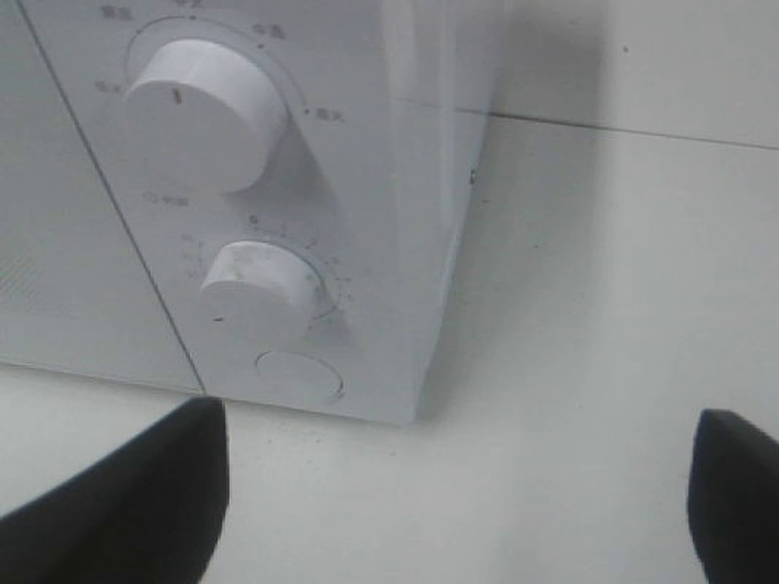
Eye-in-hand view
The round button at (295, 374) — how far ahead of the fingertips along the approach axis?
~15.9 cm
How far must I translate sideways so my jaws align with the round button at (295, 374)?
Left by 6.6 cm
